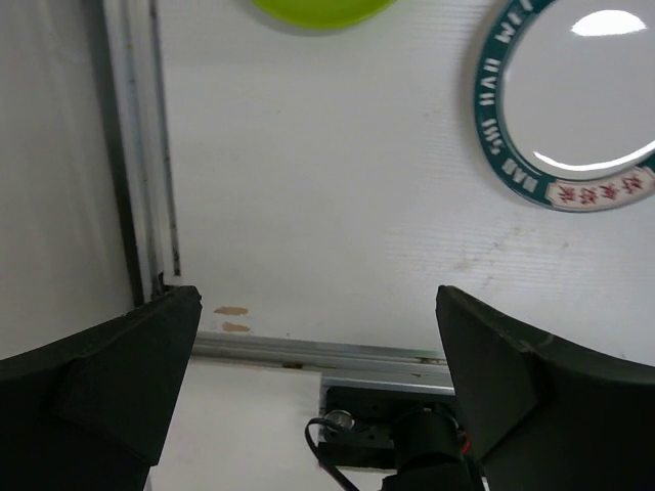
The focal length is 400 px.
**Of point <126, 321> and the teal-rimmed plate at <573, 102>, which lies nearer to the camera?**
point <126, 321>

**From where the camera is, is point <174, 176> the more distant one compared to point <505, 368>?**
Yes.

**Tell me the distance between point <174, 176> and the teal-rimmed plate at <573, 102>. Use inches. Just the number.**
12.1

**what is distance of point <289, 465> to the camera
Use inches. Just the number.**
17.4

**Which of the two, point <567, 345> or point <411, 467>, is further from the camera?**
point <411, 467>

